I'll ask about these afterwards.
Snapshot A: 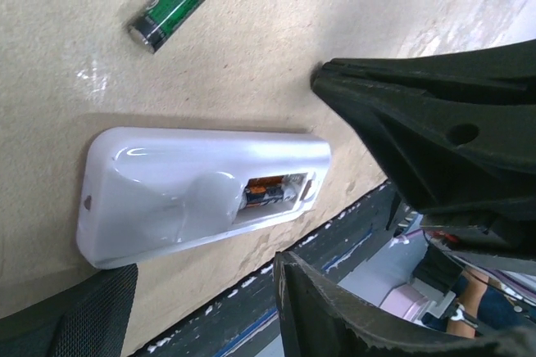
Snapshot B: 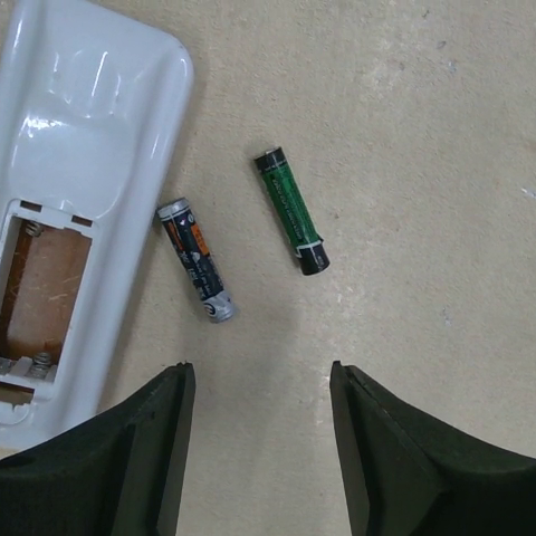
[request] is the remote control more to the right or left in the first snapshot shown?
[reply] Left.
